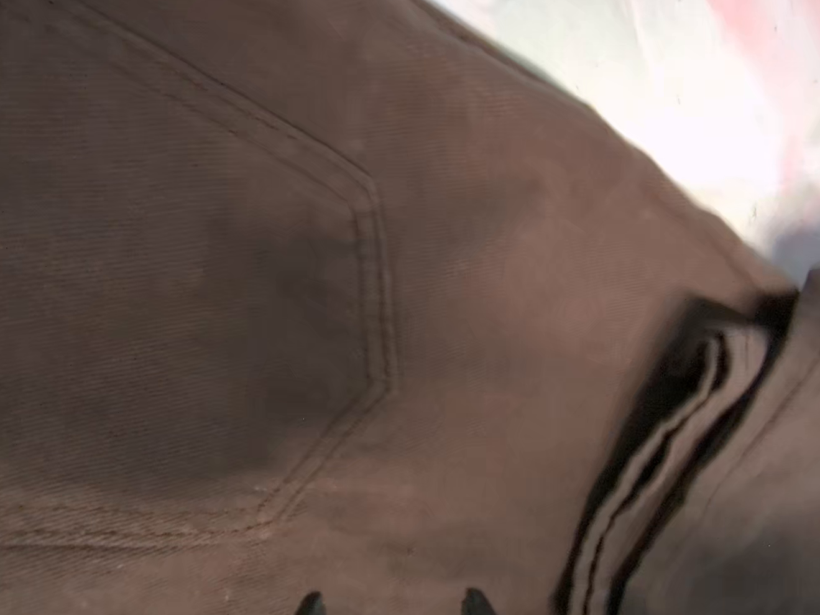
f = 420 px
How much should the claw move across and up or down to aim at the stitched back pocket seen at (146, 283), in centimetres? Count right and down as positive.

(-7.1, -5.2)

How far to the side of the end effector does the trousers seen at (456, 348) lie, in centimetres? Count right as positive.

2.6

Let me know the depth of the stitched back pocket seen at (146, 283). In centimetres, please.

12.2

Along the line the hand is pointing, how far ahead of the fingertips does the trousers seen at (456, 348) lie, in centimetres?

7.9

